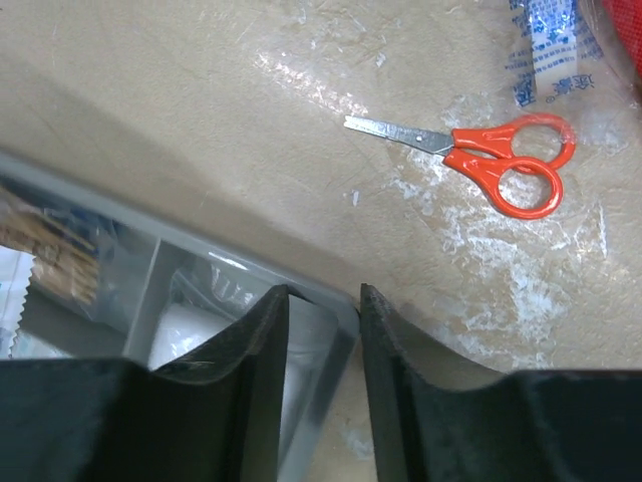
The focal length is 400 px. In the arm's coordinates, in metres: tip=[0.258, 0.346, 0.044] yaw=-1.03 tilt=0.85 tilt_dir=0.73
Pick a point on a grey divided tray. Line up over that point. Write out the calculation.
Grey divided tray: pixel (324, 321)
Spot straight below the gripper: (339, 284)
Gap right in the image ≈ -0.006 m
Gap up in the image ≈ -0.015 m
Image right, in the arm's axes = (cos(yaw), sin(yaw)) = (cos(-1.03), sin(-1.03)) = (0.515, -0.857)
Image up, in the arm's axes = (-sin(yaw), cos(yaw)) = (0.857, 0.515)
Move = gap right · image right + gap up · image up = -0.006 · (0.515, -0.857) + (-0.015) · (0.857, 0.515) = (-0.016, -0.003) m
Goal = tip + move = (0.258, 0.346) + (-0.016, -0.003) = (0.242, 0.343) m
Distance to move = √((-0.016)² + (-0.003)²) = 0.016 m
Lined up before moving (within 0.02 m)? 0.016 < 0.02, so yes
